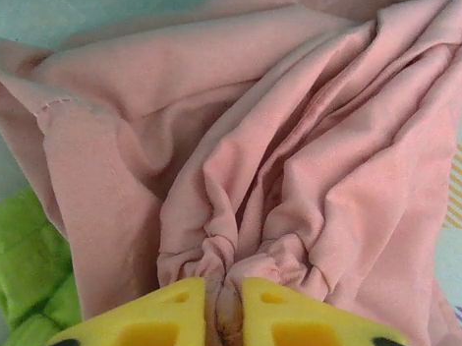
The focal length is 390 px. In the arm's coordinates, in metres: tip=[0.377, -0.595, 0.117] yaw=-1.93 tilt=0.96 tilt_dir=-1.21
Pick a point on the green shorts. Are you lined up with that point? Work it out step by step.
Green shorts: pixel (19, 259)
Where the gripper would land if lowered straight down: (224, 298)
Offset right in the picture ≈ -0.025 m
Offset up in the picture ≈ 0.007 m
Picture right, in the arm's axes = (cos(yaw), sin(yaw)) = (cos(-1.93), sin(-1.93)) = (-0.352, -0.936)
Picture up, in the arm's axes = (-sin(yaw), cos(yaw)) = (0.936, -0.352)
Move = offset right * picture right + offset up * picture up = -0.025 * (-0.352, -0.936) + 0.007 * (0.936, -0.352) = (0.015, 0.021) m
Goal = tip + move = (0.377, -0.595) + (0.015, 0.021) = (0.392, -0.574) m
Distance to move = sqrt(0.015^2 + 0.021^2) = 0.026 m
Lined up (within 0.02 m)? 0.026 >= 0.02, so no
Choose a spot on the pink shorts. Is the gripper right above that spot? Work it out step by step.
Pink shorts: pixel (307, 132)
Where the gripper would land if lowered straight down: (224, 298)
Offset right in the picture ≈ 0.043 m
Offset up in the picture ≈ 0.046 m
Picture right, in the arm's axes = (cos(yaw), sin(yaw)) = (cos(-1.93), sin(-1.93)) = (-0.352, -0.936)
Picture up, in the arm's axes = (-sin(yaw), cos(yaw)) = (0.936, -0.352)
Move = offset right * picture right + offset up * picture up = 0.043 * (-0.352, -0.936) + 0.046 * (0.936, -0.352) = (0.028, -0.056) m
Goal = tip + move = (0.377, -0.595) + (0.028, -0.056) = (0.405, -0.651) m
Distance to move = sqrt(0.028^2 + (-0.056)^2) = 0.063 m
Lined up (within 0.02 m)? 0.063 >= 0.02, so no
